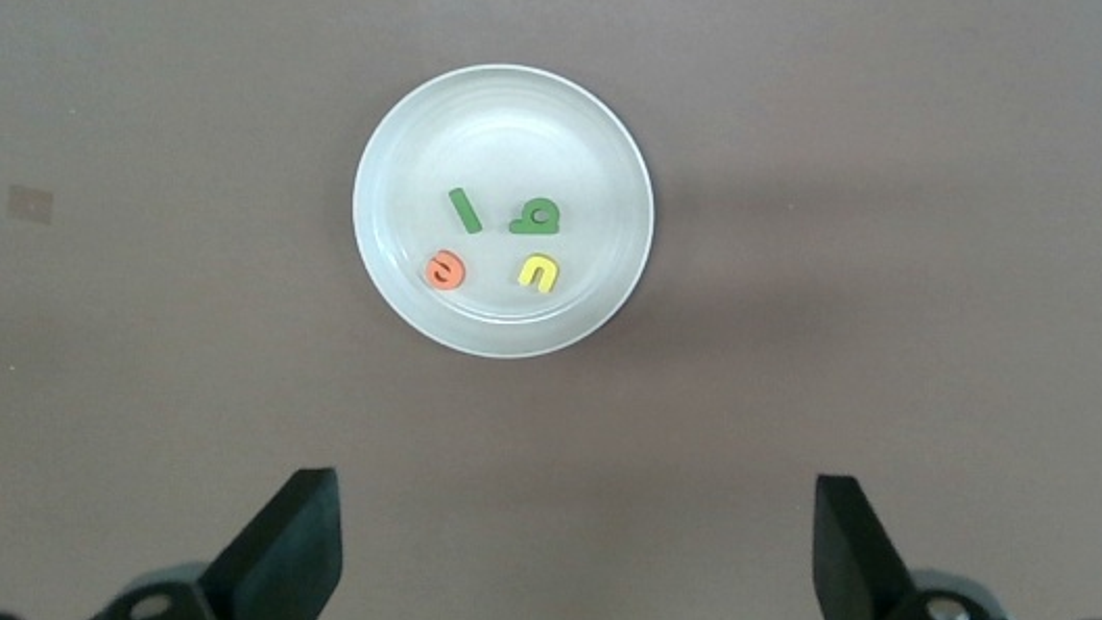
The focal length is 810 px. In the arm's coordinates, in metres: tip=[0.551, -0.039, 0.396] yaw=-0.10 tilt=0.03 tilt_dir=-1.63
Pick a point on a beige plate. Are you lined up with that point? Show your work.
Beige plate: at (414, 142)
Spot straight below the gripper: (615, 201)
Offset right in the image ~ -0.134 m
Offset up in the image ~ 0.042 m
Image right, in the arm's axes = (cos(yaw), sin(yaw)) = (cos(-0.10), sin(-0.10)) = (0.995, -0.100)
Image up, in the arm's axes = (-sin(yaw), cos(yaw)) = (0.100, 0.995)
Move = offset right * image right + offset up * image up = -0.134 * (0.995, -0.100) + 0.042 * (0.100, 0.995) = (-0.129, 0.055) m
New position = tip + move = (0.551, -0.039) + (-0.129, 0.055) = (0.422, 0.016) m
Length of the move = sqrt((-0.129)**2 + 0.055**2) = 0.140 m
Lined up (within 0.02 m)? 0.140 >= 0.02, so no
